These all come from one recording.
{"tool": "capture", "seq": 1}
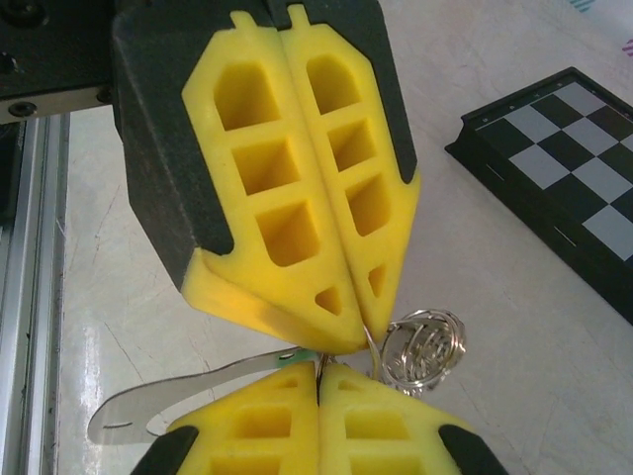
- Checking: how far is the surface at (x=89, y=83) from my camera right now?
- approx. 8.2 centimetres
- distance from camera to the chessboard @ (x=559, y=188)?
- approx. 32.7 centimetres
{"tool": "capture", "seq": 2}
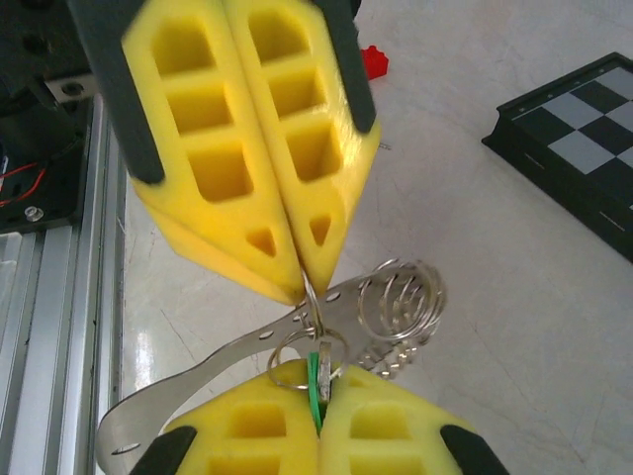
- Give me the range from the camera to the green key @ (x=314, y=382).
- approx. 7.7 centimetres
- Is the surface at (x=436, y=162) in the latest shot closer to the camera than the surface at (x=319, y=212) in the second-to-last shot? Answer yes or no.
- no
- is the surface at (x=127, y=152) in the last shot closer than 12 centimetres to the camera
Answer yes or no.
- yes
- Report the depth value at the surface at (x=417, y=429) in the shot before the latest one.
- approx. 6.3 centimetres
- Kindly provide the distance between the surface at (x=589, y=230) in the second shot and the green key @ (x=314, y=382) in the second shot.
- approx. 35.6 centimetres
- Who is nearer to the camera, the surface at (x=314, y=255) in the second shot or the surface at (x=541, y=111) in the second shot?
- the surface at (x=314, y=255) in the second shot
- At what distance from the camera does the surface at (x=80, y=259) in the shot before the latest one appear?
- approx. 29.3 centimetres
